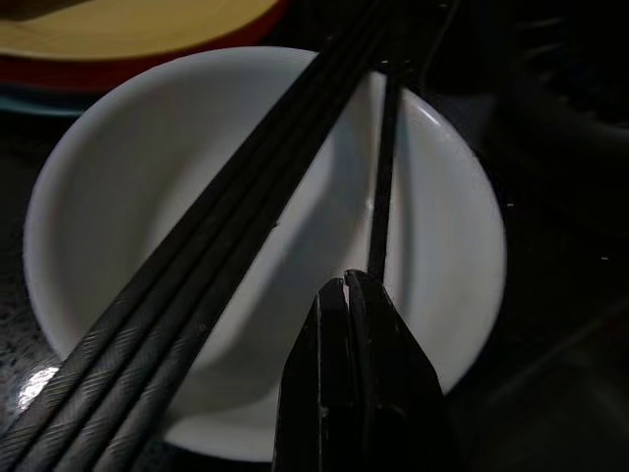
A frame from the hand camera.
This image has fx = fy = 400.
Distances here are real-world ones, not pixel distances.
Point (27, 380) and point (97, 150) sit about 0.071 m from each other.
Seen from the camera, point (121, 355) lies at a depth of 0.078 m.
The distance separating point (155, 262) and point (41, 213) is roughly 0.041 m.
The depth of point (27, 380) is 0.114 m.
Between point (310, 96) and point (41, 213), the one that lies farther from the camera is point (310, 96).
